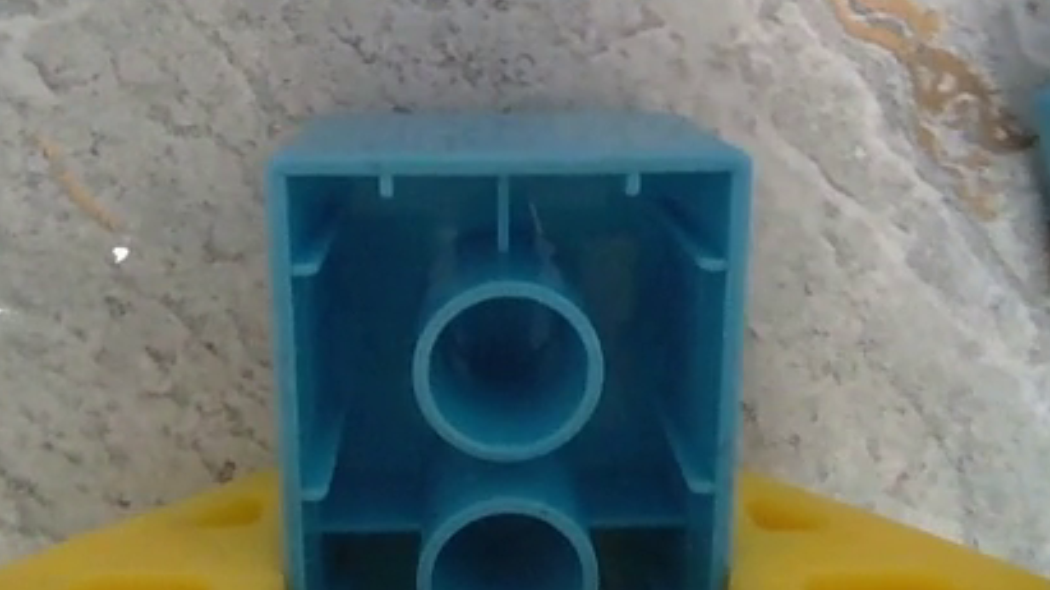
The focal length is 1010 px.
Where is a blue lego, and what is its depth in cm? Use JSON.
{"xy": [509, 292], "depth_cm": 7.1}
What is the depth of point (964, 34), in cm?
9.3
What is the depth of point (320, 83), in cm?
8.8
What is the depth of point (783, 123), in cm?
9.3
